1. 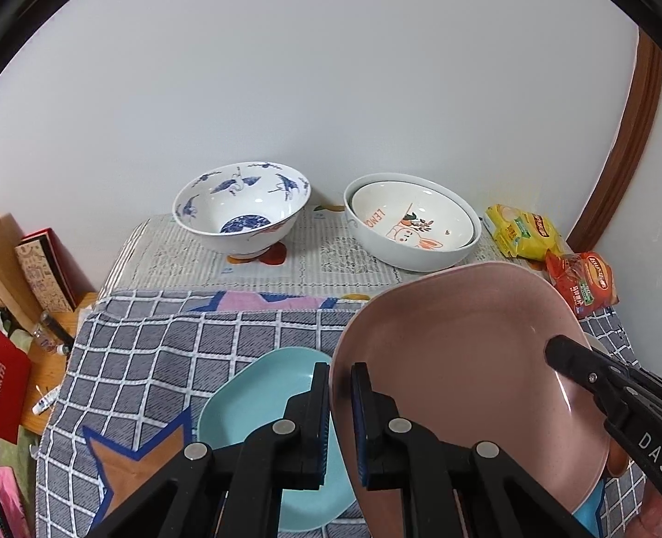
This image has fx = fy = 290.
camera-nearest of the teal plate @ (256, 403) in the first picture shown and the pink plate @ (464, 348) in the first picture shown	the pink plate
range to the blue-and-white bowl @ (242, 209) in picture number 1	418mm
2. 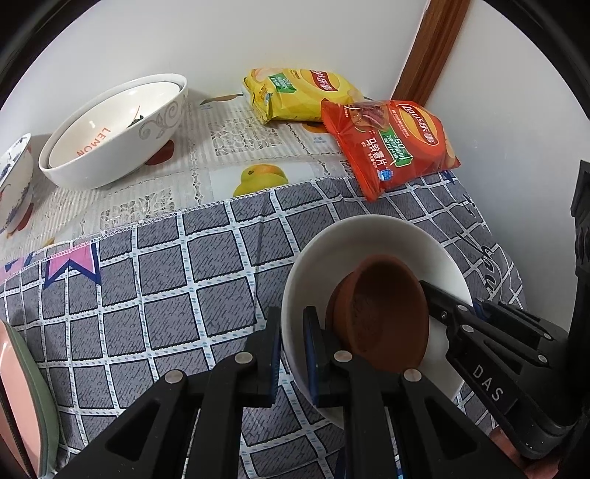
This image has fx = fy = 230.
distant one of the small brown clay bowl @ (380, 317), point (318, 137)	point (318, 137)
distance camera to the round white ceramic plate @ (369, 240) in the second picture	134mm
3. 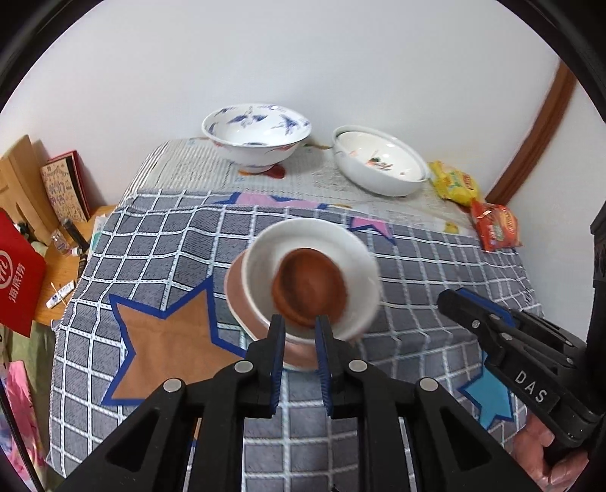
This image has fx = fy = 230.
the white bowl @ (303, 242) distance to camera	227mm
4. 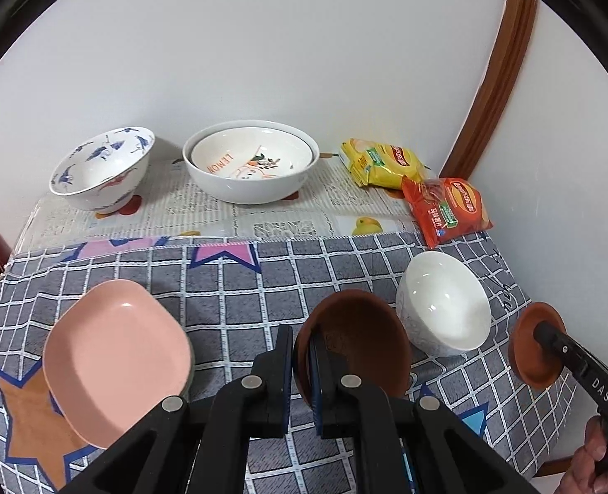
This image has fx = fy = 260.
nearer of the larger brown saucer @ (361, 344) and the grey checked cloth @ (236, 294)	the larger brown saucer
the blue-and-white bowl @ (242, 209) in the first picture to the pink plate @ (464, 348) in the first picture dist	374mm
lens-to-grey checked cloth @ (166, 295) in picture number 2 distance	141mm
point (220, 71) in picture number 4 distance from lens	327mm
